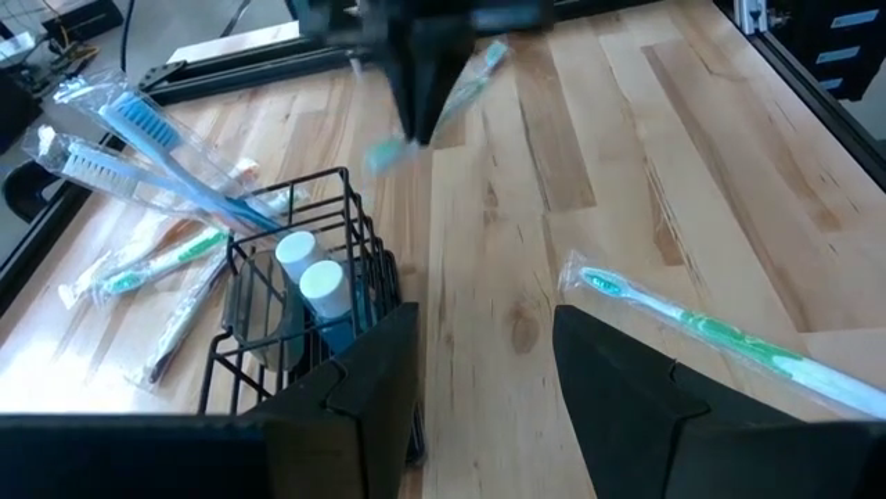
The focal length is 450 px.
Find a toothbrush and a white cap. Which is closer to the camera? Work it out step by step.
Toothbrush: pixel (782, 361), depth ≈ 24.1 cm
White cap: pixel (324, 284), depth ≈ 21.7 cm
Comparison: 21.7 < 24.1
Closer to the camera: white cap
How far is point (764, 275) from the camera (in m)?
0.28
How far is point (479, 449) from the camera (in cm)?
25.2
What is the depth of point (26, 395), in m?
0.34
